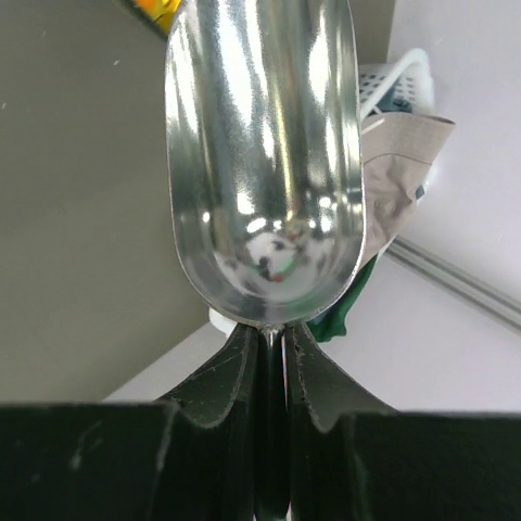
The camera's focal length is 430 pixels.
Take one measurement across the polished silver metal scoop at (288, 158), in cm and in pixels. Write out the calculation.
True size ≈ 5.4 cm
Endpoints: (169, 165), (360, 155)
Apparent size = √((360 − 169)² + (165 − 155)²) = 191 px
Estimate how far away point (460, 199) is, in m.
0.610
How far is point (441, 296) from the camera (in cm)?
66.8
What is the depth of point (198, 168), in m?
0.117
